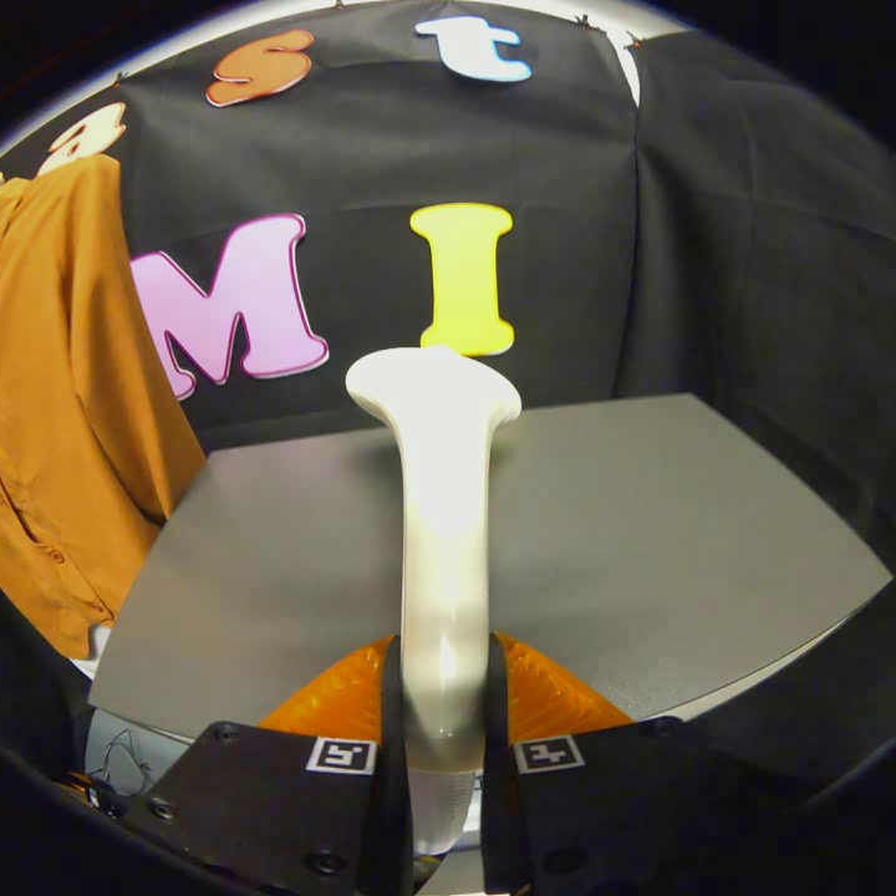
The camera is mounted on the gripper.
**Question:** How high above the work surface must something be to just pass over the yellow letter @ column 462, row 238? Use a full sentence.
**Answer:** The top of the yellow letter @ column 462, row 238 is 0.243 m above the work surface.

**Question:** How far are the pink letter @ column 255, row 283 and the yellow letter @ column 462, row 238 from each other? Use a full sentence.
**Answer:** The direct distance between the pink letter @ column 255, row 283 and the yellow letter @ column 462, row 238 works out to 0.339 m.

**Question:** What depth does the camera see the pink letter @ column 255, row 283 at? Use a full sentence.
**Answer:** In camera coordinates, the pink letter @ column 255, row 283 has a depth of 0.536 m.

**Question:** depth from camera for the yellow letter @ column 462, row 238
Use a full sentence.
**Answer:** From the look of it, the yellow letter @ column 462, row 238 is 0.552 m from the camera.

